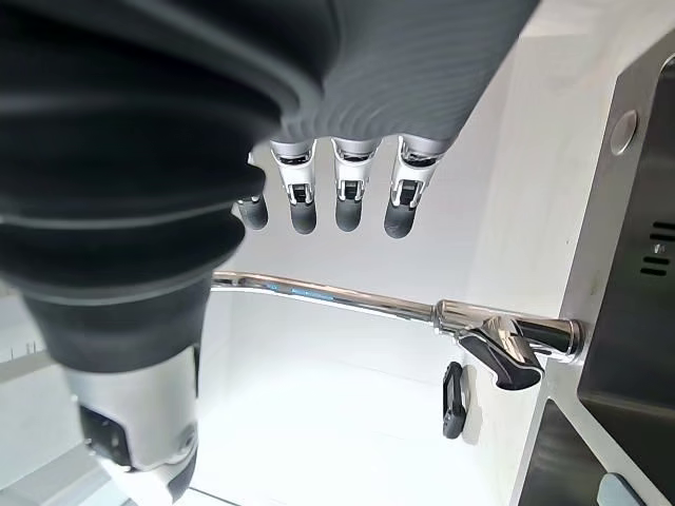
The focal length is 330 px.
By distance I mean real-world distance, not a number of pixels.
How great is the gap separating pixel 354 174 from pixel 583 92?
0.454 meters

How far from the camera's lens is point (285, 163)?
0.513ft

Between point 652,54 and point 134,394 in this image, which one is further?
point 652,54

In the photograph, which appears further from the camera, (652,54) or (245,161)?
(652,54)

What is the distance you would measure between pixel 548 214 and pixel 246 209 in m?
0.452

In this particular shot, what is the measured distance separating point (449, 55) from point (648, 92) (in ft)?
1.147

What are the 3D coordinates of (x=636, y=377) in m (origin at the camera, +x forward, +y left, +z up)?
(0.300, -0.286, -0.099)

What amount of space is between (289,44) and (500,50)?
45 millimetres

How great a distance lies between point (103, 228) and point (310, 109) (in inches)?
2.09

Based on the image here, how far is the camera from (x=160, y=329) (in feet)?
0.178

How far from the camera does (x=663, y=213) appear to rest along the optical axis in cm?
27.7

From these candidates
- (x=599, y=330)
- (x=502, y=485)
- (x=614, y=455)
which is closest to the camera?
(x=614, y=455)

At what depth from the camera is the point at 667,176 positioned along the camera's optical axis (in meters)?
0.273

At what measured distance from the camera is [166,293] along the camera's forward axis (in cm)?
5.3

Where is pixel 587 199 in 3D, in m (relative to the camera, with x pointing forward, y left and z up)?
(0.379, -0.302, 0.079)

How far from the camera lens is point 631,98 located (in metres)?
0.305

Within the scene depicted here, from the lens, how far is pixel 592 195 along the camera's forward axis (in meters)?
0.340

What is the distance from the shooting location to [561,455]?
362mm

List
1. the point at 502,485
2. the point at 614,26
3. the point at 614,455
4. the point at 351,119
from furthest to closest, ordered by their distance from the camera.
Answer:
the point at 502,485, the point at 614,26, the point at 614,455, the point at 351,119

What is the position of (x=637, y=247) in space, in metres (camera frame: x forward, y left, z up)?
(0.287, -0.273, 0.019)

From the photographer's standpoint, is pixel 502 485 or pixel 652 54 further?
pixel 502 485

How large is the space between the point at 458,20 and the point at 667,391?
0.397 m

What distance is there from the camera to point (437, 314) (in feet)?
1.254
